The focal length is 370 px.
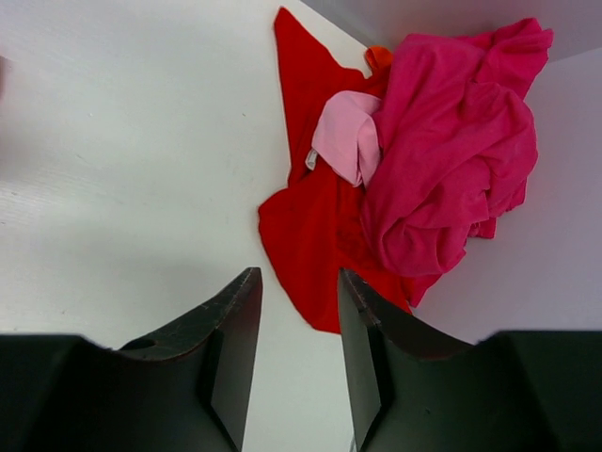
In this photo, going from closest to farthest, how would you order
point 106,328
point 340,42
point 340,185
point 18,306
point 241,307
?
point 241,307 < point 18,306 < point 106,328 < point 340,185 < point 340,42

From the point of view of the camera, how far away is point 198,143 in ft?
1.287

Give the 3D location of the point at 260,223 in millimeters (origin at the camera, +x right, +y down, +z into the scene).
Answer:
(-43, -1, 425)

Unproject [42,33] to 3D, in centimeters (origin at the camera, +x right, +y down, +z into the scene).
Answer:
(-22.1, -16.5, 31.7)

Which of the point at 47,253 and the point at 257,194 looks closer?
the point at 47,253

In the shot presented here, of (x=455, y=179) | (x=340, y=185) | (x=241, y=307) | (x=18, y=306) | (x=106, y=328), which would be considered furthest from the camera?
(x=340, y=185)

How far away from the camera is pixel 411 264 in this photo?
0.443 metres

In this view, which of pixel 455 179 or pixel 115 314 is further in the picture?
pixel 455 179

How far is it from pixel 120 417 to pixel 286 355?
0.433 m

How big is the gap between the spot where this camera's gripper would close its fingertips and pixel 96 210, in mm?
271

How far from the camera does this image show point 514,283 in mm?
461

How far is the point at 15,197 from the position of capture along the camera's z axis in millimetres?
310

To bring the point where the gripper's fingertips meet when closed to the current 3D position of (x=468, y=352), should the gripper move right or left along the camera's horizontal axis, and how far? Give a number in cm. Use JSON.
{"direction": "right", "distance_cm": 1.8}

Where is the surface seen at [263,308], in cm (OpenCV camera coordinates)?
(-4.0, 9.9, 43.8)

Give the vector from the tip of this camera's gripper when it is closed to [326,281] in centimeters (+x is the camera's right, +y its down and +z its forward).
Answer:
(3.4, 4.5, 28.0)

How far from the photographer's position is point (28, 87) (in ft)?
1.026

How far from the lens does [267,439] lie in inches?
17.46

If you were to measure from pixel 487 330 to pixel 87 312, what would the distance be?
46.1 cm

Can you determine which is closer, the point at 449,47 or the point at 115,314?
the point at 115,314

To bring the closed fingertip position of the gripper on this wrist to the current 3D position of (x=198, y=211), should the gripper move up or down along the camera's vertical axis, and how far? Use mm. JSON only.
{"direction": "up", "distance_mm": 35}

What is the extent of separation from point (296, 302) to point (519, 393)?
0.432 m

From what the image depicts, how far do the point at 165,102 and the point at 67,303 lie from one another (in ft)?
0.697

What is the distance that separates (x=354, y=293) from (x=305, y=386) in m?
0.405

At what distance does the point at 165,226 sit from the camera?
37.6cm

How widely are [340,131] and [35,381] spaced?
38.9 centimetres

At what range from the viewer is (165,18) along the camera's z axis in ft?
1.215

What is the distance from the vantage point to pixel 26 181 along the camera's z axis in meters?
0.314
